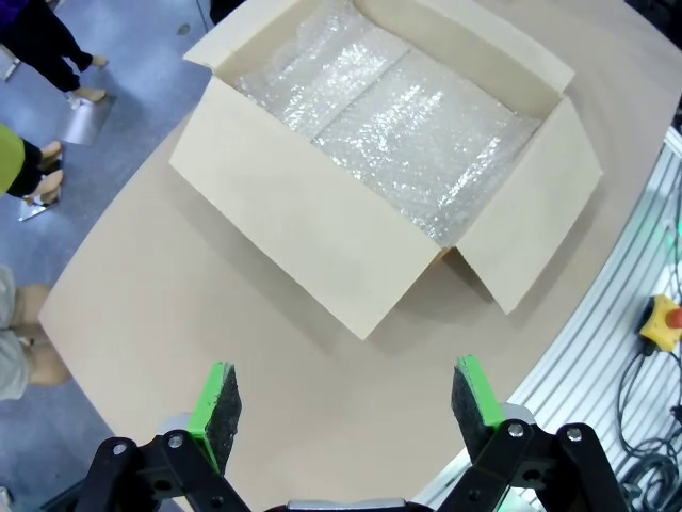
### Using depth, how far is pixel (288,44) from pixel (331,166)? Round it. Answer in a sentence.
Between pixel (288,44) and pixel (331,166), the distance is 24 centimeters.

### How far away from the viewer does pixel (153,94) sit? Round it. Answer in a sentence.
The camera is separated from pixel (153,94) by 157 centimeters.

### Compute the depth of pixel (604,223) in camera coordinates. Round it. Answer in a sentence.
Seen from the camera, pixel (604,223) lies at a depth of 45 centimeters.

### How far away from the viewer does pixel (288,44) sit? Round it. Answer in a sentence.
Seen from the camera, pixel (288,44) lies at a depth of 49 centimeters.

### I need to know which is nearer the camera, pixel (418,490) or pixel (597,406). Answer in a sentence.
Between pixel (418,490) and pixel (597,406), the lens is nearest to pixel (418,490).

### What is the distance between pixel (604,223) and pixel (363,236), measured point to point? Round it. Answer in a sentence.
The distance from pixel (604,223) to pixel (363,236) is 35 centimeters.

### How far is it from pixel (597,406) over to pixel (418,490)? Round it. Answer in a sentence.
Between pixel (597,406) and pixel (418,490), the distance is 37 centimeters.

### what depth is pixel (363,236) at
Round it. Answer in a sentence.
From the lens, pixel (363,236) is about 39 centimeters away.

